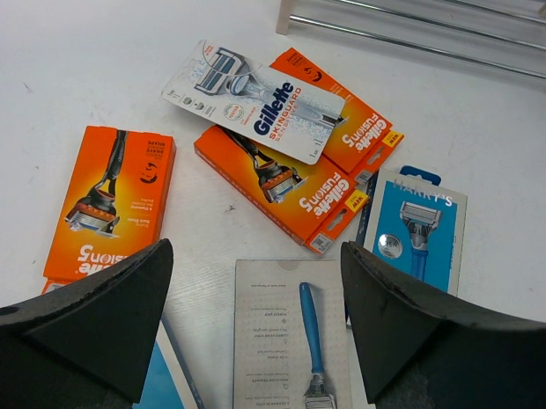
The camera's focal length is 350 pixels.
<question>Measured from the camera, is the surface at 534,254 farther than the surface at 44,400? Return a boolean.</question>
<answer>true</answer>
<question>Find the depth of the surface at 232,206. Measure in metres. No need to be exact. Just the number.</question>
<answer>0.41</answer>
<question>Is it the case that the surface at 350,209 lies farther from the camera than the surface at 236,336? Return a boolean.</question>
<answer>true</answer>
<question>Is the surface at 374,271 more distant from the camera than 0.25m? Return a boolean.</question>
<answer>false</answer>
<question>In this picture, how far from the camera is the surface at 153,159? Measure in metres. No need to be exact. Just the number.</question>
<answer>0.39</answer>
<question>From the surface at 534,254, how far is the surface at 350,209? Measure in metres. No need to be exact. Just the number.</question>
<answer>0.25</answer>
